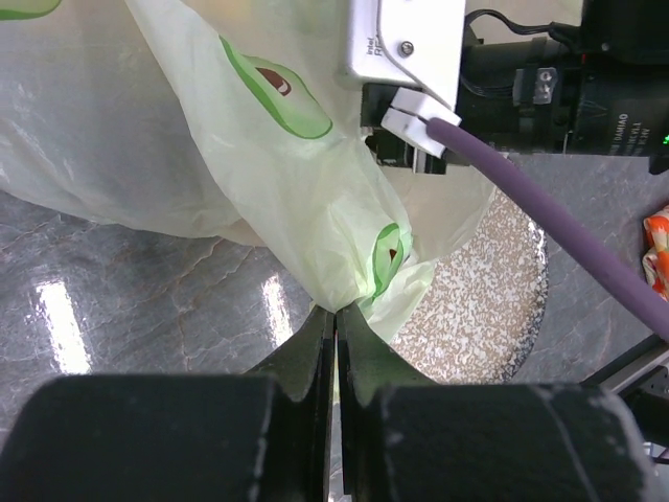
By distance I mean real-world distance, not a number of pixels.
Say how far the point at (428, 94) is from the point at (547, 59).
They're about 8.1 centimeters apart.

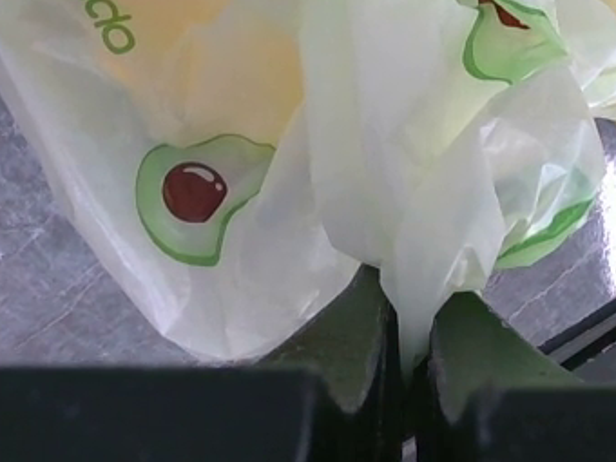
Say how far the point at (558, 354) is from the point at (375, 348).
They're about 38.1 centimeters apart.

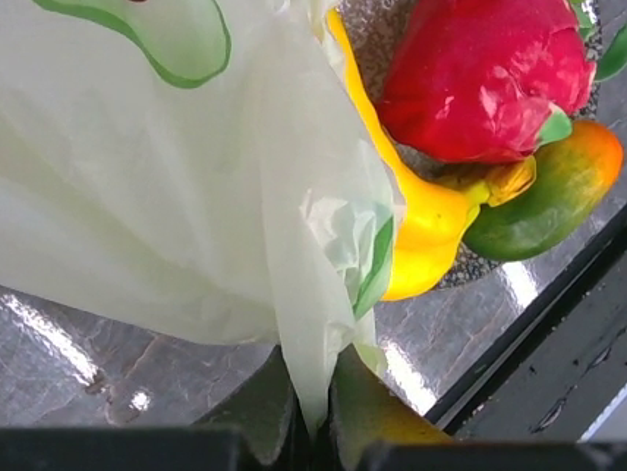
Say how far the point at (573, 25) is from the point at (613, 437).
They're about 40.9 centimeters apart.

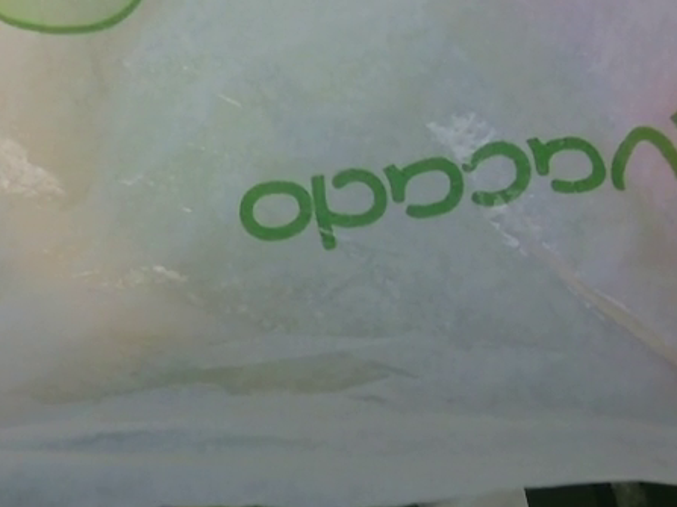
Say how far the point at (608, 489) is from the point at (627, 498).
They're about 0.7 centimeters apart.

